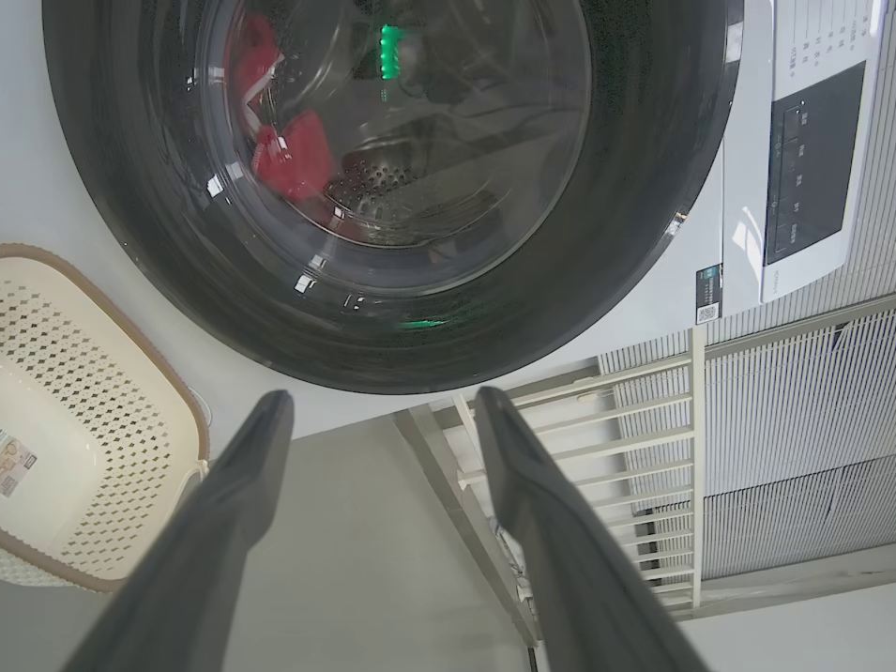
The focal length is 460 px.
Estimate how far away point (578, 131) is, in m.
0.357
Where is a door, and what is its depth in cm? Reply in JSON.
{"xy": [627, 236], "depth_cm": 37.3}
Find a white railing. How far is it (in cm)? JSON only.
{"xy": [697, 464], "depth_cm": 193.1}
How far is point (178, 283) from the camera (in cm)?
42.1
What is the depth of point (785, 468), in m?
2.009
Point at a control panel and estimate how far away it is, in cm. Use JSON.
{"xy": [810, 160], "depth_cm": 37.6}
